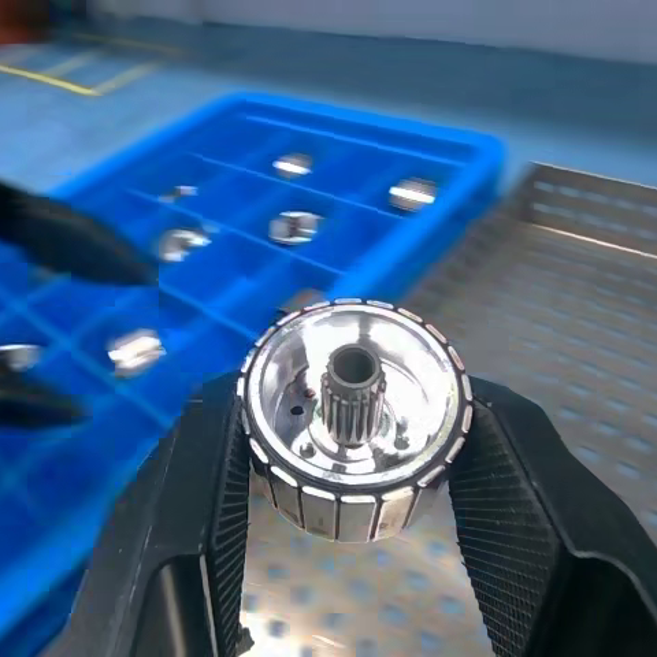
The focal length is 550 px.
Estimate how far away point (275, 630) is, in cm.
20.6
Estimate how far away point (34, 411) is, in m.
0.15
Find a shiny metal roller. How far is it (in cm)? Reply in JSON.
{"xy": [352, 412], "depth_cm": 7.9}
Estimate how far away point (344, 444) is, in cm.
8.2
